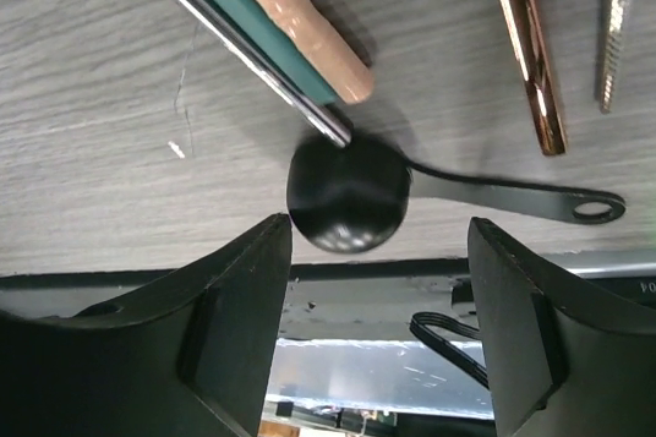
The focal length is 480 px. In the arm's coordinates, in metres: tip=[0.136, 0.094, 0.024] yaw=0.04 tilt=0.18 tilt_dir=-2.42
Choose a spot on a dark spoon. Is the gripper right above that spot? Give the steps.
Dark spoon: at (348, 194)
Going straight down, the gripper lands at: (377, 226)
Offset right in the picture ≈ -0.007 m
Offset up in the picture ≈ 0.022 m
Picture right, in the arm's axes = (cos(yaw), sin(yaw)) = (cos(0.04), sin(0.04)) = (0.999, 0.040)
Picture up, in the arm's axes = (-sin(yaw), cos(yaw)) = (-0.040, 0.999)
Move = offset right × picture right + offset up × picture up = -0.007 × (0.999, 0.040) + 0.022 × (-0.040, 0.999) = (-0.008, 0.022) m
Target = tip + move = (0.136, 0.094) + (-0.008, 0.022) = (0.128, 0.116) m
Length of the move = √((-0.008)² + 0.022²) = 0.023 m
Lined up (within 0.02 m)? 0.023 ≥ 0.02, so no
